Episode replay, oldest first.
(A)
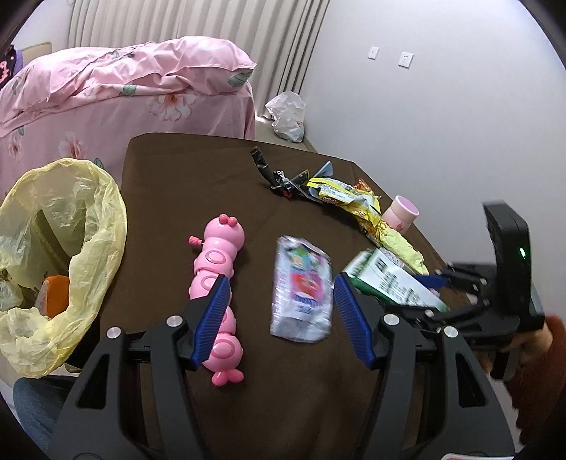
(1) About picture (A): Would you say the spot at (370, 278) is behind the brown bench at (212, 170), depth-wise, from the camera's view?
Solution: no
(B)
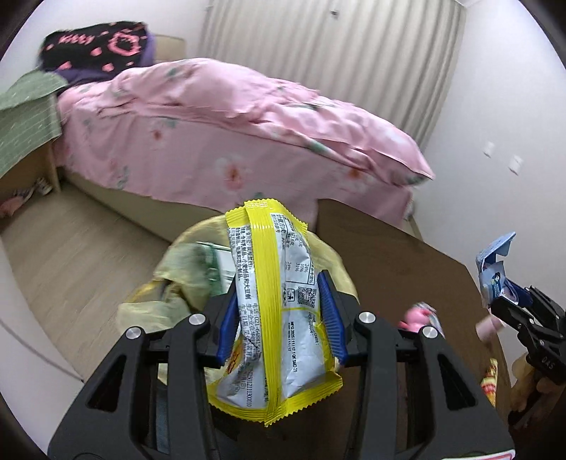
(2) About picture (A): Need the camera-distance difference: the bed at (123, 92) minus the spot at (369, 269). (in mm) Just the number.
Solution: 97
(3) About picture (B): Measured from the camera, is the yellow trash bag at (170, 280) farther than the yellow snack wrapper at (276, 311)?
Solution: yes
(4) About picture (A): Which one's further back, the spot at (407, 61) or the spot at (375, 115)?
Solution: spot at (375, 115)
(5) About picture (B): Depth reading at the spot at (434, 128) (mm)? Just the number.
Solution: 1665
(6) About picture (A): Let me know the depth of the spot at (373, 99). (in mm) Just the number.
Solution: 1012
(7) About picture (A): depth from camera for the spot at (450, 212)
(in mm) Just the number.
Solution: 643
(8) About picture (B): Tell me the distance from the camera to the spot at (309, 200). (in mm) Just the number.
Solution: 565
